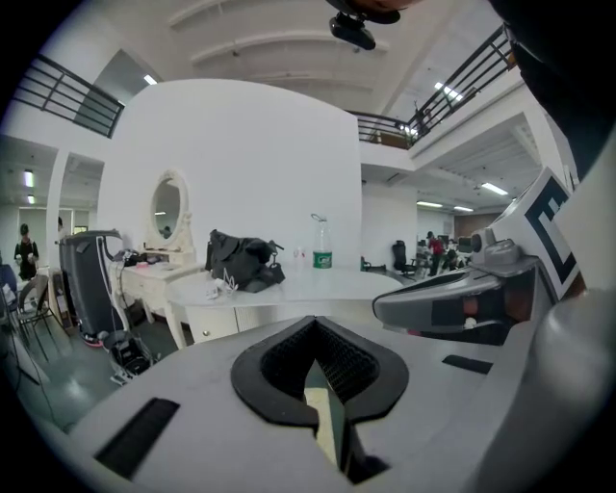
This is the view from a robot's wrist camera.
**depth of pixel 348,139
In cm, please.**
99.6

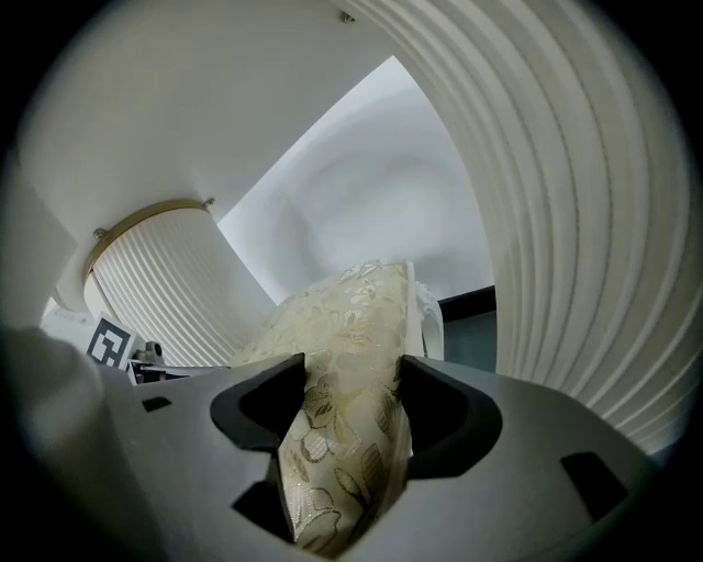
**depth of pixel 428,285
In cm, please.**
49.2

